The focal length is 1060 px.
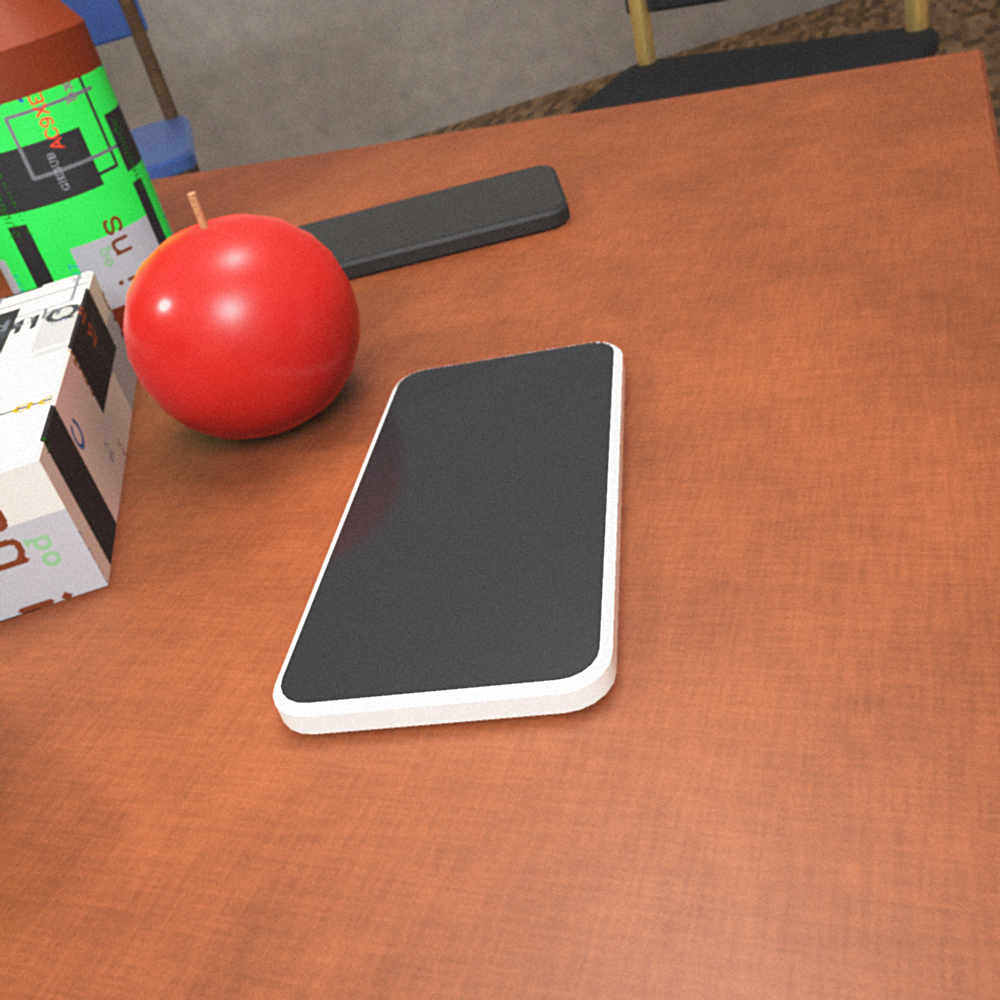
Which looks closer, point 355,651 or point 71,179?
point 355,651

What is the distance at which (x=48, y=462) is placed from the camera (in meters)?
0.263

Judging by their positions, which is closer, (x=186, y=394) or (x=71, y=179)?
(x=186, y=394)

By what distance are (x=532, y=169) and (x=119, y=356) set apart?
0.203m

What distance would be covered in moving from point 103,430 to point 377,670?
158 mm

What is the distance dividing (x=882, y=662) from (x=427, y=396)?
0.521 ft

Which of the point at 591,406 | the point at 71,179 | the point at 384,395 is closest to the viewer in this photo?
the point at 591,406

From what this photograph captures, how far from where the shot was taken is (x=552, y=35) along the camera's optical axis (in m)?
3.447

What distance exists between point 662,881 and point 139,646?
143 millimetres

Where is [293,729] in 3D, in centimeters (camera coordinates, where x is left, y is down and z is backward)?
(4.2, 4.6, -21.3)

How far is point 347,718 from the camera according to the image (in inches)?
8.16

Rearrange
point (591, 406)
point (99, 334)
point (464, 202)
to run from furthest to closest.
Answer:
point (464, 202), point (99, 334), point (591, 406)

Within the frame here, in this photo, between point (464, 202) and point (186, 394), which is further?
point (464, 202)

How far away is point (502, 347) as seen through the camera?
13.56 inches

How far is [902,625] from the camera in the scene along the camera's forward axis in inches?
7.88

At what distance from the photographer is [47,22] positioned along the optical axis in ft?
1.256

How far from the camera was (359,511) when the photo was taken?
10.41 inches

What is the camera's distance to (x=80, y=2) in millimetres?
1985

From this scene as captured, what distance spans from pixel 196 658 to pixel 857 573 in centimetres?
14.7

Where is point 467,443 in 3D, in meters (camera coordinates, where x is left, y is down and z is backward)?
(0.009, -0.015, -0.280)

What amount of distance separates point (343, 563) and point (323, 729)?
4.8 centimetres

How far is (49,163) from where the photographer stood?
15.48 inches

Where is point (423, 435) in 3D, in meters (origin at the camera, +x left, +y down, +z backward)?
(0.021, -0.018, -0.290)
